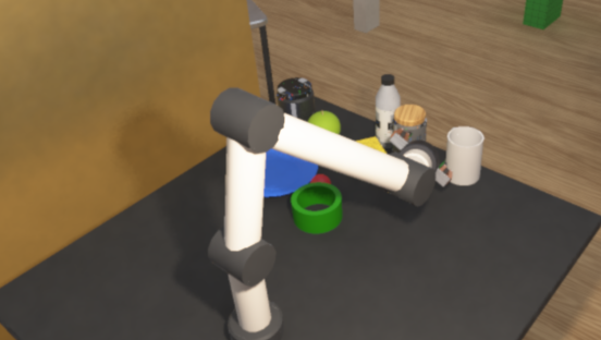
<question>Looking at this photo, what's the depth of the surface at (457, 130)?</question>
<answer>1.28 meters</answer>
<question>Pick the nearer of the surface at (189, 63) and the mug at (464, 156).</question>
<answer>the mug at (464, 156)</answer>
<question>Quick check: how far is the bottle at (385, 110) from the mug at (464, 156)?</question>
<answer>0.21 meters</answer>
